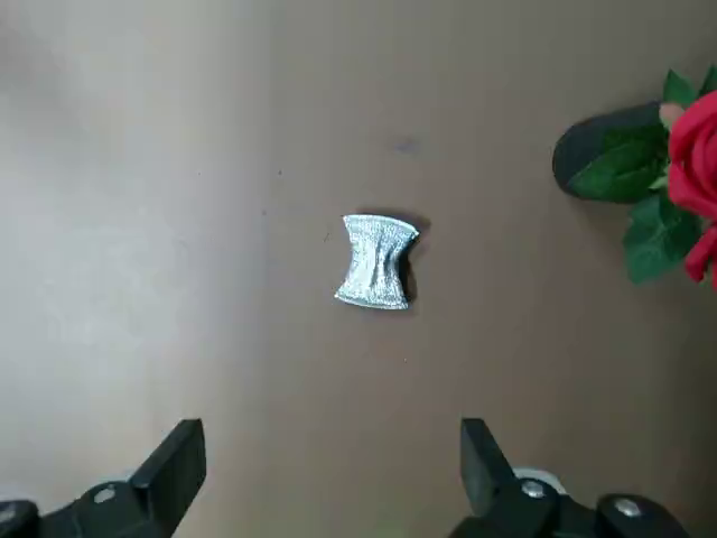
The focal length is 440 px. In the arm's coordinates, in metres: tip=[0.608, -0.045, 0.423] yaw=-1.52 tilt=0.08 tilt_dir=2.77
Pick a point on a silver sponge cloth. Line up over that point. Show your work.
Silver sponge cloth: pixel (379, 238)
Where the gripper would land: (364, 254)
Gap right in the image ≈ 0.019 m
Gap up in the image ≈ 0.021 m
Image right, in the arm's axes = (cos(yaw), sin(yaw)) = (cos(-1.52), sin(-1.52)) = (0.051, -0.999)
Image up, in the arm's axes = (-sin(yaw), cos(yaw)) = (0.999, 0.051)
Move = gap right * image right + gap up * image up = 0.019 * (0.051, -0.999) + 0.021 * (0.999, 0.051) = (0.022, -0.018) m
Target = tip + move = (0.608, -0.045) + (0.022, -0.018) = (0.630, -0.063) m
Distance to move = sqrt(0.022^2 + (-0.018)^2) = 0.028 m
Already lined up (within 0.02 m)? 0.028 >= 0.02, so no
